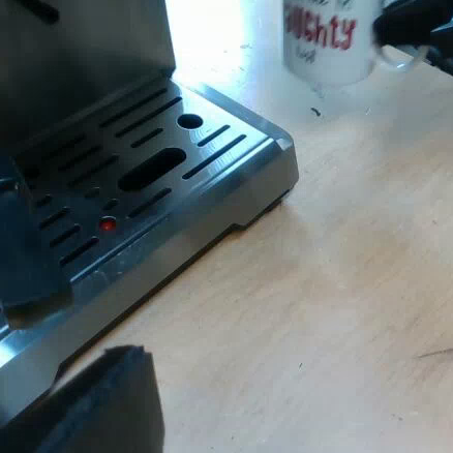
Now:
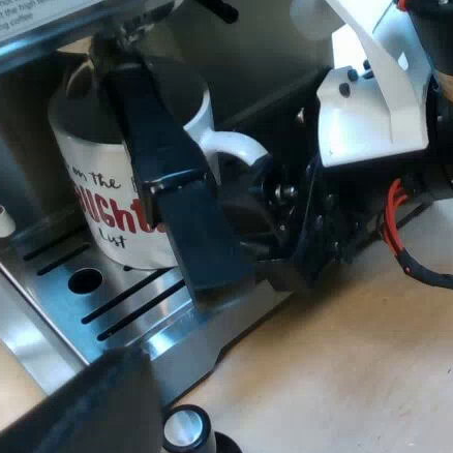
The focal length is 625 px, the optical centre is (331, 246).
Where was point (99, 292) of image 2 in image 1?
out of view
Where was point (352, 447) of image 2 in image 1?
[204, 451]
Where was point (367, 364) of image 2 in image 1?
[219, 366]
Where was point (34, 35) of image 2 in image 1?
out of view
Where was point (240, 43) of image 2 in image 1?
[69, 42]
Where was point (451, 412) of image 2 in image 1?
[302, 405]
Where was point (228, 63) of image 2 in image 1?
[56, 63]
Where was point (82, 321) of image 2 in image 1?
out of view
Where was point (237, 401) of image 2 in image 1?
hidden
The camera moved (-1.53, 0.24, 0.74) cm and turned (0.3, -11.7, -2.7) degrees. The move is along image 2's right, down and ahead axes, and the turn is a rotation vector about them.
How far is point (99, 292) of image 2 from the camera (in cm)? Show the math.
Same point in image 1: out of view, so can't triangulate
Estimated depth ≈ 36.3 cm
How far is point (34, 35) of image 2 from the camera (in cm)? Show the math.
Same point in image 1: out of view, so can't triangulate
Estimated depth ≈ 21.1 cm
